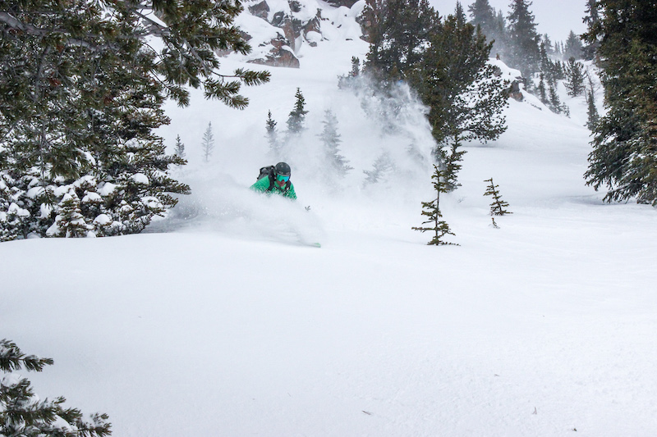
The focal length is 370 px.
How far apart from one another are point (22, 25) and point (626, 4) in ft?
64.0

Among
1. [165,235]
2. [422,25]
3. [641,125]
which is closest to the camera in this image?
[165,235]

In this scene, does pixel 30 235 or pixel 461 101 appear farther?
pixel 461 101

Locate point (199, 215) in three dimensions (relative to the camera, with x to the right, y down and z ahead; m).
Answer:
(-3.53, -0.09, 10.15)

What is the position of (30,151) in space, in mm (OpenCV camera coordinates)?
(-2660, -602, 3299)

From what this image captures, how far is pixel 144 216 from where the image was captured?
11.9 m

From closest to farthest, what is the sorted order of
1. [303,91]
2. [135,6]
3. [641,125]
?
[135,6], [641,125], [303,91]

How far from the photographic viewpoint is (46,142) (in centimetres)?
294

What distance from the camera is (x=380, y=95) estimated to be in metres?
28.5

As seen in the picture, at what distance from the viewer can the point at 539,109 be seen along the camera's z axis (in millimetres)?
54844

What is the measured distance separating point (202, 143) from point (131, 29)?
3220cm

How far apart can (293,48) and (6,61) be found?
276ft

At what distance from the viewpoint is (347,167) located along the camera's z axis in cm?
2136

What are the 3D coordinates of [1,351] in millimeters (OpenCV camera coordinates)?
(-1342, 545, 1514)

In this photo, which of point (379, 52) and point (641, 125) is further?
point (379, 52)

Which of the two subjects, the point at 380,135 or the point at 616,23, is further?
the point at 380,135

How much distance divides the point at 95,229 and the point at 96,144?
926 centimetres

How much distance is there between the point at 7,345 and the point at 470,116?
1080 inches

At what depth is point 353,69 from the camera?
4812cm

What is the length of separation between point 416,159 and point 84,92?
1834 centimetres

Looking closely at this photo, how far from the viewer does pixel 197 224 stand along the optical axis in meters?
9.11

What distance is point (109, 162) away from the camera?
12.4 ft

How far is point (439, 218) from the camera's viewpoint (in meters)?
14.4
